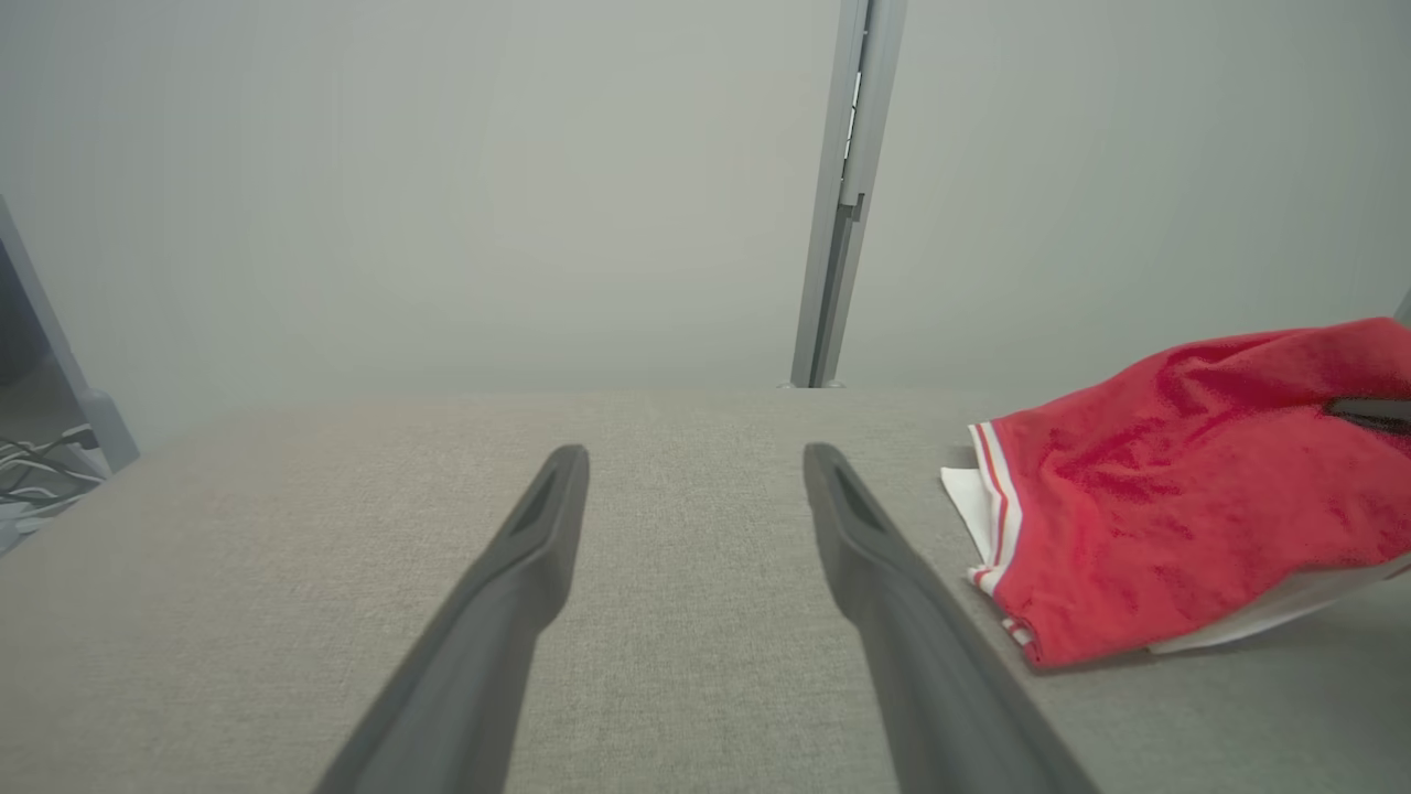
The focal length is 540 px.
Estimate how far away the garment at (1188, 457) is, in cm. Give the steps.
Physical size ≈ 14.0 cm
Edge pixels: (1161, 352), (1237, 640)
Apparent size = √((1237 − 1161)² + (640 − 352)²) = 298 px
Distance = focal length × physical size ÷ apparent size = 540 × 14.0 ÷ 298 = 25.4 cm
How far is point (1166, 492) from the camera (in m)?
0.252
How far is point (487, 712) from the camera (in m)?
0.062
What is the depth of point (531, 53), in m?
0.569
